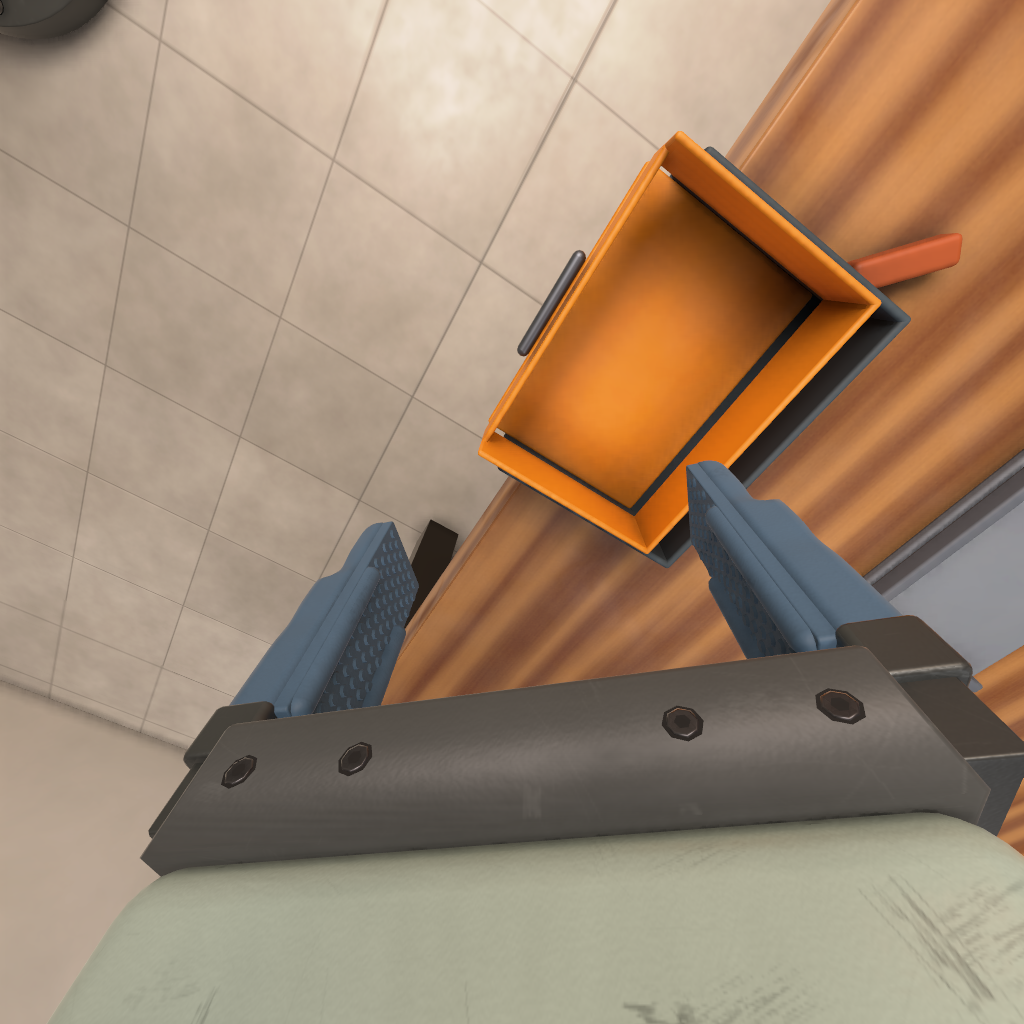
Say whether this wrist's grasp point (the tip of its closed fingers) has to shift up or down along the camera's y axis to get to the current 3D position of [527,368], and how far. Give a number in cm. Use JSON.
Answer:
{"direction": "up", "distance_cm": 7.2}

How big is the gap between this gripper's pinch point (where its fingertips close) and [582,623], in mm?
202

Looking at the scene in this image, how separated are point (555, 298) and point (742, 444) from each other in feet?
0.347

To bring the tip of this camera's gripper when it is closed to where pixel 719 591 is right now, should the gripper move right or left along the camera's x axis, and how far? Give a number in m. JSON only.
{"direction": "right", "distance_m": 0.045}

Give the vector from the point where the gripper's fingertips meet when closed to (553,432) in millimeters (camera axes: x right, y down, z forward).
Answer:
(14, -51, 106)

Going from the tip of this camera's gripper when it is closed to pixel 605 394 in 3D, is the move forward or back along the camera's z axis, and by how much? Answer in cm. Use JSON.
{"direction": "forward", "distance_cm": 9.4}

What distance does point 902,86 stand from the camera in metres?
0.190

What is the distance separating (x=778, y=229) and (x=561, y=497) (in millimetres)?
134

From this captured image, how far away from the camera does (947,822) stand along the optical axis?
0.042 metres

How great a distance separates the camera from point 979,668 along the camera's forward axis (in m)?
0.326

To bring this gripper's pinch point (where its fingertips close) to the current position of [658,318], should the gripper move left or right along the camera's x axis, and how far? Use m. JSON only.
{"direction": "right", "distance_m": 0.063}

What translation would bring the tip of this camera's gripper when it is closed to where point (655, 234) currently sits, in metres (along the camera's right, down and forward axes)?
(0.057, -0.134, 0.059)

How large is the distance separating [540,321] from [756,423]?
0.107 metres

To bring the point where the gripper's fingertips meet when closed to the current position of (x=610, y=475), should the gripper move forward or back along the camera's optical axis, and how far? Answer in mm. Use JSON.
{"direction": "forward", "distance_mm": 116}

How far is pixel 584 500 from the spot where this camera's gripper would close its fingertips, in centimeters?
9.1

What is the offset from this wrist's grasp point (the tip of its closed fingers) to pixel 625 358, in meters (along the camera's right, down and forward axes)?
(0.049, -0.086, 0.085)

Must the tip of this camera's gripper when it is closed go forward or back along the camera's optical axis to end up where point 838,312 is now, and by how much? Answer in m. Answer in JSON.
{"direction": "forward", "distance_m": 0.040}

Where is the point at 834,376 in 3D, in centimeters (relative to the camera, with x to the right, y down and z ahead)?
(14.5, -6.1, 20.5)

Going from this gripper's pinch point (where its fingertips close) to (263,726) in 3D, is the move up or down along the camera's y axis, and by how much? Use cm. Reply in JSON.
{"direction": "down", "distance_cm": 2.7}

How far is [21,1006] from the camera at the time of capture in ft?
3.550
